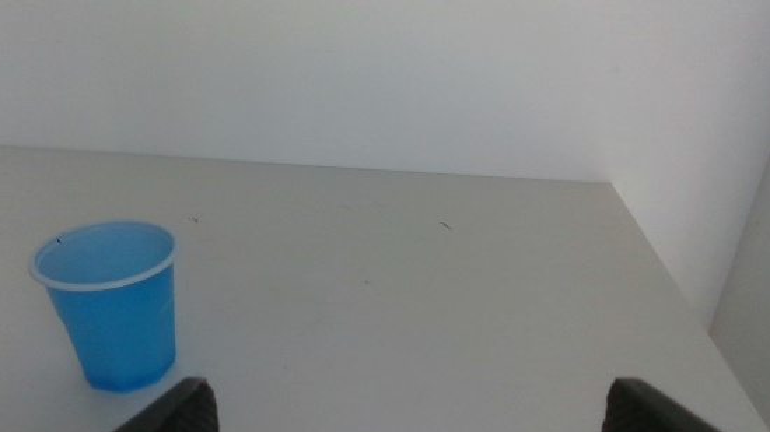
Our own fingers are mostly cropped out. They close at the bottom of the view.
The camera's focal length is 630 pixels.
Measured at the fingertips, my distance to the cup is 0.29 m.
